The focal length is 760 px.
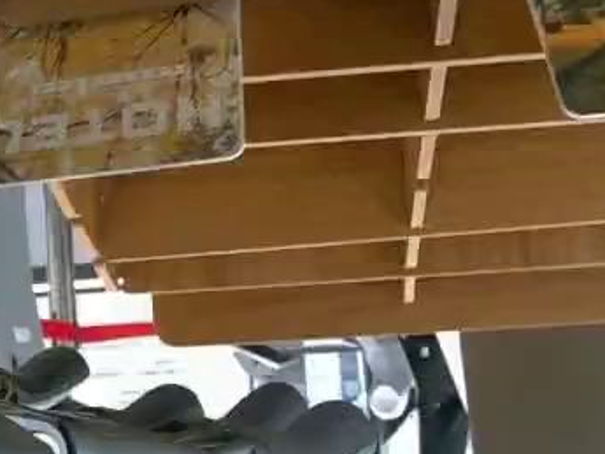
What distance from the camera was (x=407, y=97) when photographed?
0.204 metres

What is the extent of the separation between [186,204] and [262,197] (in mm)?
25

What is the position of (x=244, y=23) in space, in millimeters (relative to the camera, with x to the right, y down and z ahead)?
(-14, -49, 183)

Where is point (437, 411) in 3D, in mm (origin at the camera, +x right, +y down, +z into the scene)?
(329, 466, 2014)

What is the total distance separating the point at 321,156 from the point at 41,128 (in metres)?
0.119

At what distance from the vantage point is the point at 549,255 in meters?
0.268

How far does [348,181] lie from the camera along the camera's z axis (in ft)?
0.817

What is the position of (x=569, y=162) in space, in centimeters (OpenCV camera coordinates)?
(7.9, -2.0, 24.7)

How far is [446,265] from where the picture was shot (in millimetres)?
267

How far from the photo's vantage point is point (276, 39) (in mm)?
181

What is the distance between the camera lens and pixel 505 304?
0.288m

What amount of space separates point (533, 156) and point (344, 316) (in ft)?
0.291

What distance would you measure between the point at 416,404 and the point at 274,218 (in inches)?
70.96

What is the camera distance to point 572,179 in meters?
0.246

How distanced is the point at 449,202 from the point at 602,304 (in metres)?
0.081

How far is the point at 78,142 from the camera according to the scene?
14.5cm

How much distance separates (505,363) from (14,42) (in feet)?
0.915

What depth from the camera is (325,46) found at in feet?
0.592
